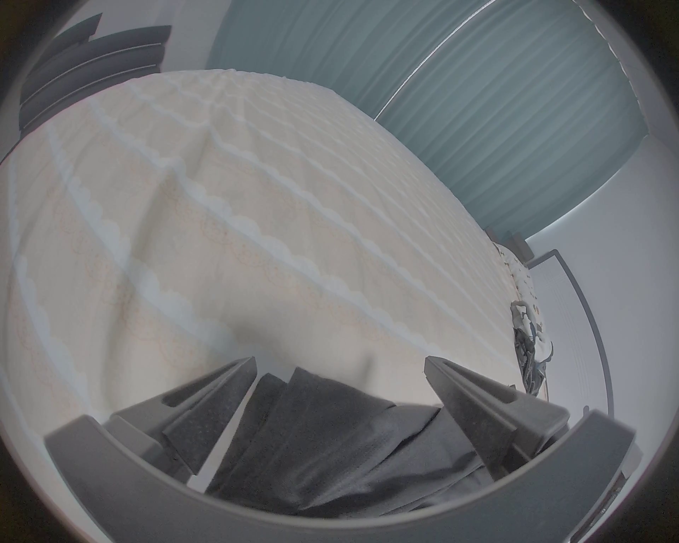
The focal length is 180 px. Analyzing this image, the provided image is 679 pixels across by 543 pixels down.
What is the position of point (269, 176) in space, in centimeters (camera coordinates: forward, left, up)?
(17.1, 7.2, 10.0)

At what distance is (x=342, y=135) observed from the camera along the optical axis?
361mm

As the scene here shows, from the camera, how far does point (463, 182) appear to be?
120.4cm

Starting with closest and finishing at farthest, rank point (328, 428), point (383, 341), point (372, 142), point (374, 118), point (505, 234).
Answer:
1. point (328, 428)
2. point (383, 341)
3. point (372, 142)
4. point (374, 118)
5. point (505, 234)

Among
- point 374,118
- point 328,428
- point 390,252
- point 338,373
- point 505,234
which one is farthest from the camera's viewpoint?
point 505,234

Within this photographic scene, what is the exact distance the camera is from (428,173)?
2.615 feet

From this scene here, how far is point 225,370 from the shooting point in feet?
0.225

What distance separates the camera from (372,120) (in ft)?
2.584

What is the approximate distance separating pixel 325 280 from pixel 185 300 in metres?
0.101

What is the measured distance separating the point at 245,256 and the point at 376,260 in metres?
0.134

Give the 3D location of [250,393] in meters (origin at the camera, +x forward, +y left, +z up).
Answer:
(0.086, 0.050, -0.069)

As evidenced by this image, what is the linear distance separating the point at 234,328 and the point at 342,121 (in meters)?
0.587

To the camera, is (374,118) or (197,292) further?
(374,118)

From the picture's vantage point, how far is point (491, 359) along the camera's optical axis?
270 mm

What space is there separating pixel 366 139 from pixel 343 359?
0.559 metres

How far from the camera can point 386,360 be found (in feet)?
0.481

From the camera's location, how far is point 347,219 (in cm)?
20.7

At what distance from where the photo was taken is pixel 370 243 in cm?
20.9

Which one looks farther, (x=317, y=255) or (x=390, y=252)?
(x=390, y=252)

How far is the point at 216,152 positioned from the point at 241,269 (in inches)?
5.50

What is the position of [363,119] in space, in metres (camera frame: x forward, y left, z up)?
(0.650, -0.106, 0.664)

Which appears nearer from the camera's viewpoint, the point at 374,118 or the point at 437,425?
the point at 437,425

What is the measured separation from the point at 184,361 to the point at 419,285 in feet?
0.809
